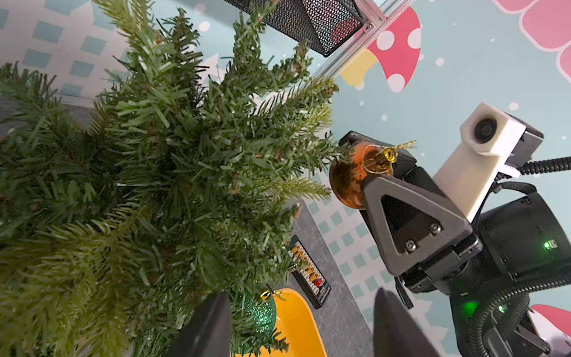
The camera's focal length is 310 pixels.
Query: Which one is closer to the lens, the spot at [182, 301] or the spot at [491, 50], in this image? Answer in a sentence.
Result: Of the spot at [182, 301] and the spot at [491, 50], the camera is closer to the spot at [182, 301].
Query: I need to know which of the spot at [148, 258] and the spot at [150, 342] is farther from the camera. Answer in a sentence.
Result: Of the spot at [148, 258] and the spot at [150, 342], the more remote from the camera is the spot at [150, 342].
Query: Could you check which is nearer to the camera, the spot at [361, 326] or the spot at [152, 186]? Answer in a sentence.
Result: The nearer to the camera, of the spot at [361, 326] and the spot at [152, 186], is the spot at [152, 186].
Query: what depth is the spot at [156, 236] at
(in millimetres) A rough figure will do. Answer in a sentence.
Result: Along the camera's viewing axis, the spot at [156, 236] is 177 mm out.
